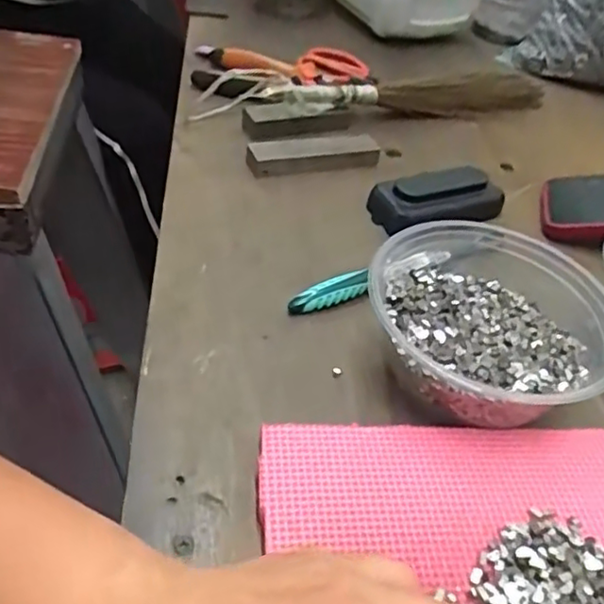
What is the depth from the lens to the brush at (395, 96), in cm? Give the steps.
Edge pixels: (199, 96), (543, 89)
True size across the line of sight ≈ 32.0 cm
Apparent size = √((543 - 199)² + (96 - 89)²) = 344 px
Focal length ≈ 630 px
Depth = focal length × true size / apparent size = 630 × 32.0 / 344 = 58.6 cm
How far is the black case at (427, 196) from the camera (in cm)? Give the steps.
Edge pixels: (367, 210), (502, 190)
True size across the line of sight ≈ 10.3 cm
Apparent size = √((502 - 367)² + (210 - 190)²) = 136 px
Depth = focal length × true size / apparent size = 630 × 10.3 / 136 = 47.7 cm
